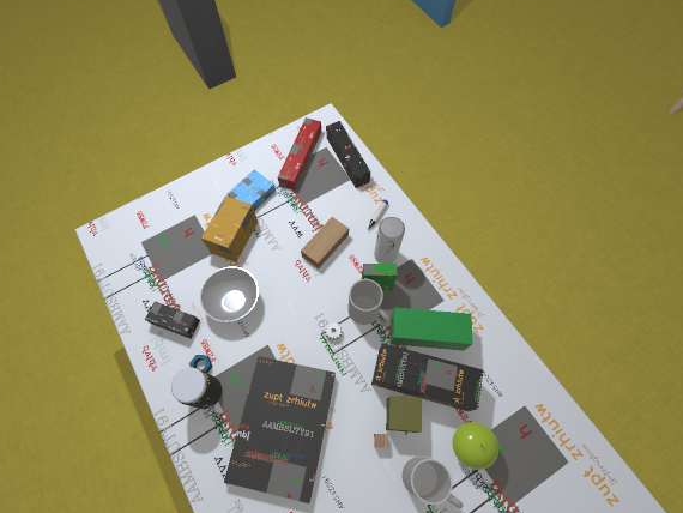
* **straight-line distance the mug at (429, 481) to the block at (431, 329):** 281 mm.
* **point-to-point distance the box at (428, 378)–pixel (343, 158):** 557 mm.
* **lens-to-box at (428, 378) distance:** 787 mm.
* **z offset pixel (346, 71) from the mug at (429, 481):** 1261 mm.
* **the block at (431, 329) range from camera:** 834 mm.
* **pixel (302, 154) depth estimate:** 1039 mm.
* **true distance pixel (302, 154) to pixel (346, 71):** 1187 mm.
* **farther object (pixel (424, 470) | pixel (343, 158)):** Pixel (343, 158).
